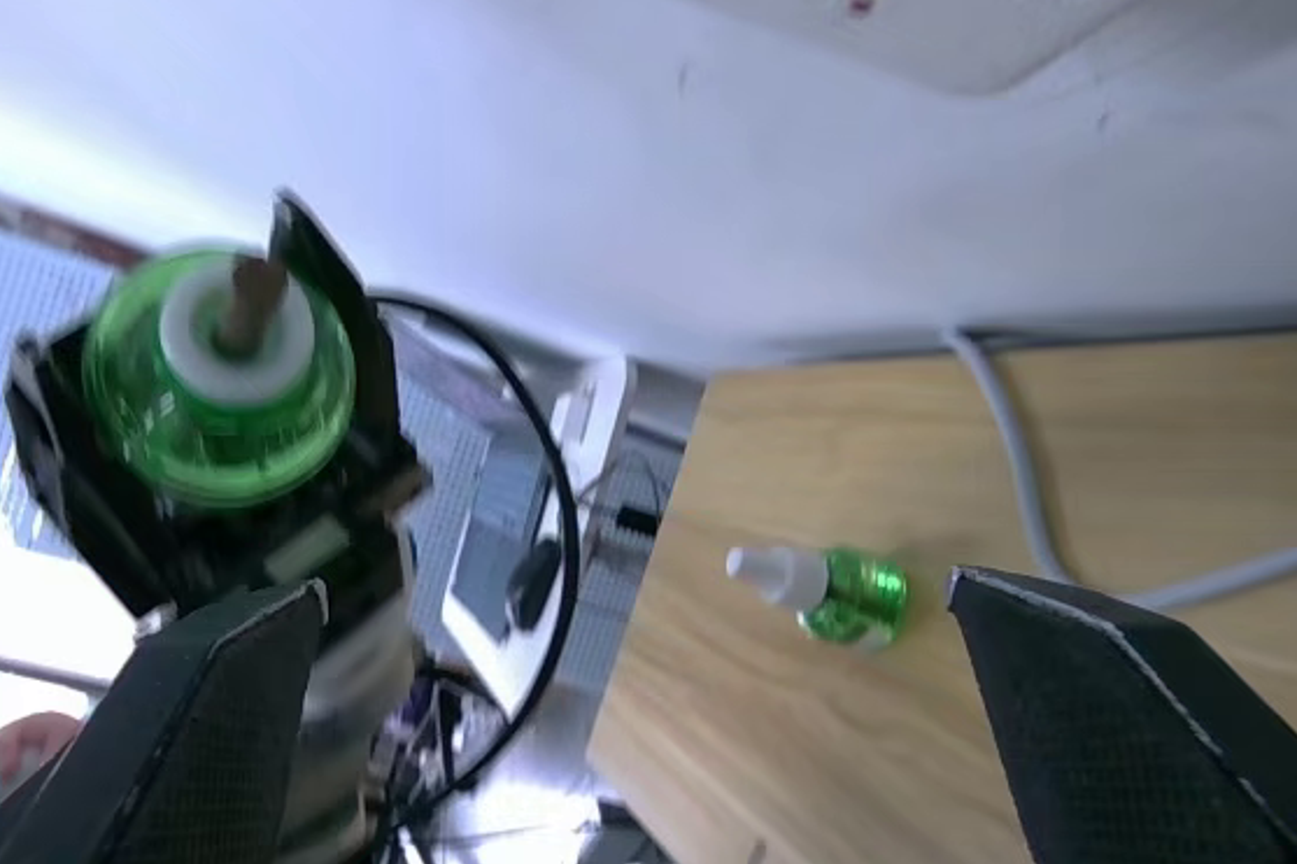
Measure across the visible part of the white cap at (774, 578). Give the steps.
True size ≈ 4.4 cm
Edges: (731, 576), (828, 582)
Size in the image = √((828 - 731)² + (582 - 576)²) = 97 px
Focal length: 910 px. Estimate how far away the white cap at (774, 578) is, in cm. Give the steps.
Distance from the camera = focal length · true size / size in the image = 910 · 4.4 / 97 = 41.3 cm
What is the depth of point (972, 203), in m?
0.26
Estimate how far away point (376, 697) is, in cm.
24.0
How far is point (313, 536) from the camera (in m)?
0.19
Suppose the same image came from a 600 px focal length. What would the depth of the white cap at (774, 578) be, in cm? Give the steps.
Distance from the camera = focal length · true size / size in the image = 600 · 4.4 / 97 = 27.2 cm
